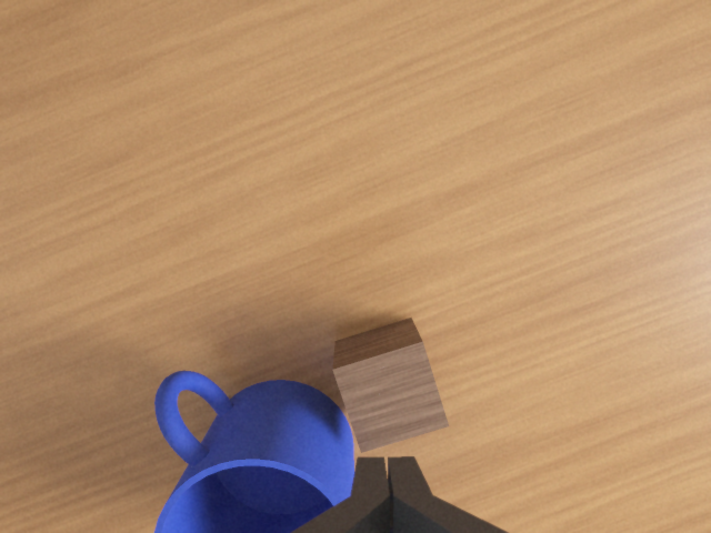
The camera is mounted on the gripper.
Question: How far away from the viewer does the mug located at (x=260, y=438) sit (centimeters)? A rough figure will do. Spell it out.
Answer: twenty-three centimetres

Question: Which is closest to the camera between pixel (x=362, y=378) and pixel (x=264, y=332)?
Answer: pixel (x=362, y=378)

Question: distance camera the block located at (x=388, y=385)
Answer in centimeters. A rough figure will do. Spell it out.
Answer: twenty-five centimetres

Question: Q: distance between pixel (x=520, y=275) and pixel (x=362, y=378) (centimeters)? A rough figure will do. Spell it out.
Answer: eleven centimetres

